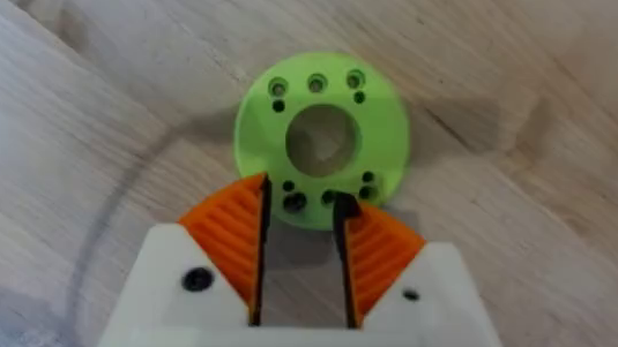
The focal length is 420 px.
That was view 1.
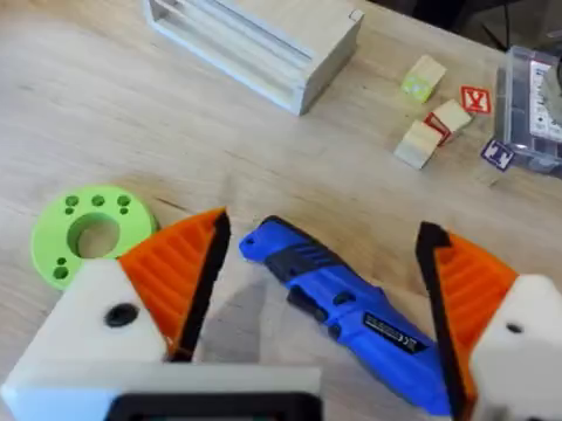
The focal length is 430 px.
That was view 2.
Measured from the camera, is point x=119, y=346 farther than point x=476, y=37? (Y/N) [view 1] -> N.
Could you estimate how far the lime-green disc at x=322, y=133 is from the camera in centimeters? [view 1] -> ~22.3 centimetres.
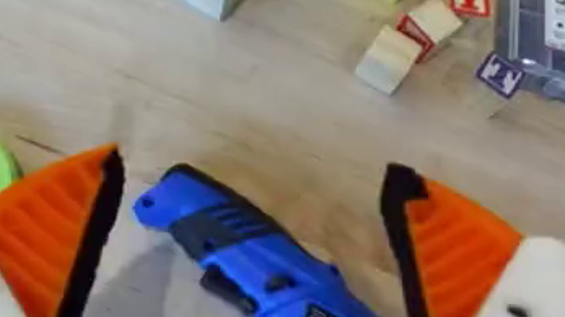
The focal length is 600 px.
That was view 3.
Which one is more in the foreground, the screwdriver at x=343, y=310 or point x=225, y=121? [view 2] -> The screwdriver at x=343, y=310.
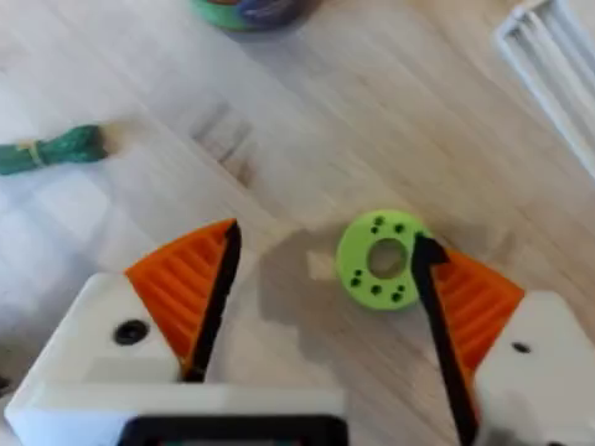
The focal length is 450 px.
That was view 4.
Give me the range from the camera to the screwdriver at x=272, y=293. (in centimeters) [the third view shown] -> ~31.1 centimetres.
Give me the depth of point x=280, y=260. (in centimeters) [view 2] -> ~33.0 centimetres.
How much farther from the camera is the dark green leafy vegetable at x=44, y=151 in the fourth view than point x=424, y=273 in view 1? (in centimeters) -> 27.4 centimetres.
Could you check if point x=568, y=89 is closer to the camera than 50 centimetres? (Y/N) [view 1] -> Y.
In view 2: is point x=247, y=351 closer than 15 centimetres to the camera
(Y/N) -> N.
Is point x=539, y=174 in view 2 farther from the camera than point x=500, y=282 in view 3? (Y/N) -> Y.
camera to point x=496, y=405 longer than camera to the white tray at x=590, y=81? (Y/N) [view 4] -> N.
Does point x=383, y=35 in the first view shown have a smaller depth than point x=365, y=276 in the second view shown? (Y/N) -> Y.
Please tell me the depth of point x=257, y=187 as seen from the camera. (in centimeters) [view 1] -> ~18.4 centimetres.
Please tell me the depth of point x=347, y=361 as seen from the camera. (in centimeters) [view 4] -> ~40.8 centimetres.
